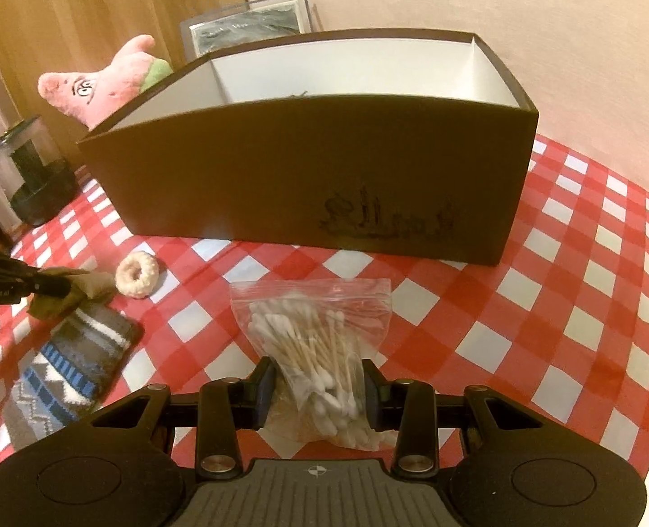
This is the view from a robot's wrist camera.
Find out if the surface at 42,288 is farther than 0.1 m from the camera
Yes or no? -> Yes
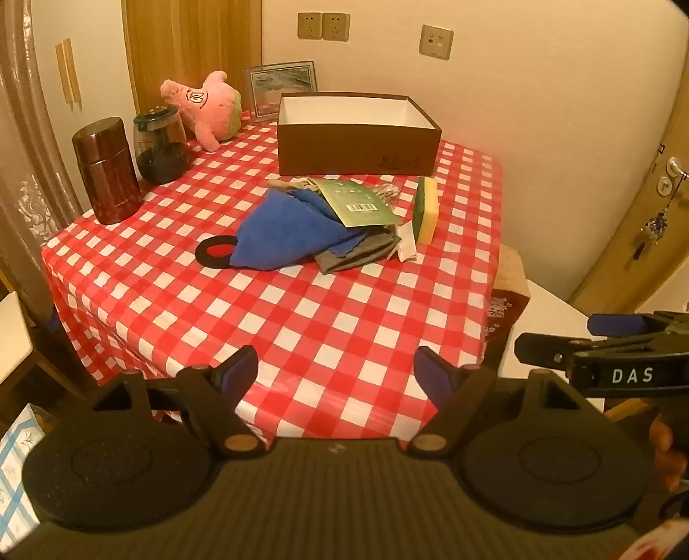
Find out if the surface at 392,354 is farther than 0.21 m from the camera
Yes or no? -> Yes
